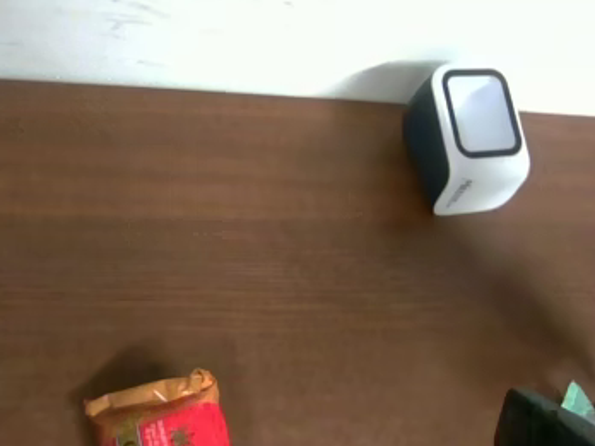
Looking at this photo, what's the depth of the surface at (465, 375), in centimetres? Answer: 47.7 centimetres
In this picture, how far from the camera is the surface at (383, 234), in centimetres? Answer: 52.7 centimetres
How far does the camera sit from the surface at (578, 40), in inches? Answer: 23.5 inches
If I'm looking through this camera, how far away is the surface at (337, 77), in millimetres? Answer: 580 millimetres
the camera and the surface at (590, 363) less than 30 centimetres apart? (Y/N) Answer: N
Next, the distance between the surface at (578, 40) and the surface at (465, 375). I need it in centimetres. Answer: 36.2 centimetres
